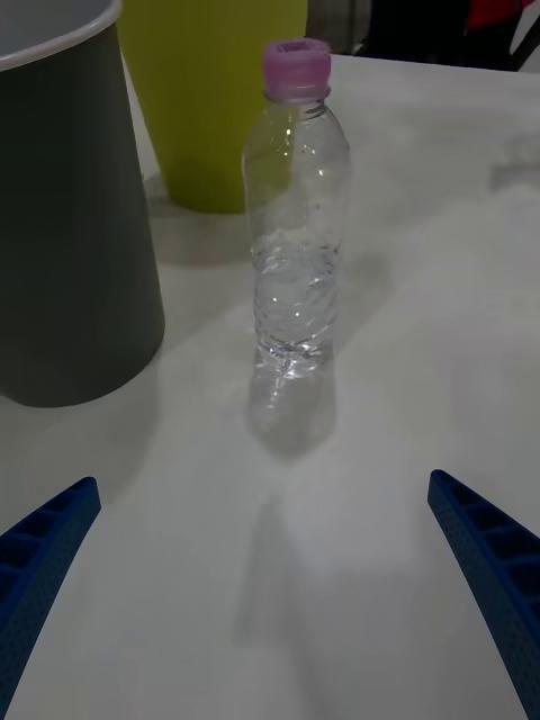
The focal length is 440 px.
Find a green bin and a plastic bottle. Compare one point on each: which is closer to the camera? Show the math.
Green bin: pixel (214, 100), depth ≈ 41.0 cm
Plastic bottle: pixel (295, 226), depth ≈ 25.9 cm
Comparison: 25.9 < 41.0
Closer: plastic bottle
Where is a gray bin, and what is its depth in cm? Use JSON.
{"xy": [68, 226], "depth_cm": 23.2}
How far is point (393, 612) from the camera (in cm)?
23.8
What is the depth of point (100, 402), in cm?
33.7
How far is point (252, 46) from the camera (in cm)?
37.6
